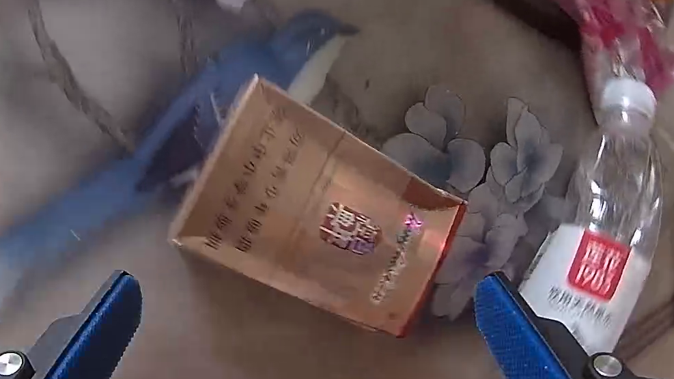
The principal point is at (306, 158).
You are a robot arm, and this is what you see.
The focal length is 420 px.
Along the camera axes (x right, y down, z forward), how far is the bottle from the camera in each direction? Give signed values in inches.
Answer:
(4.2, 1.7, 5.2)
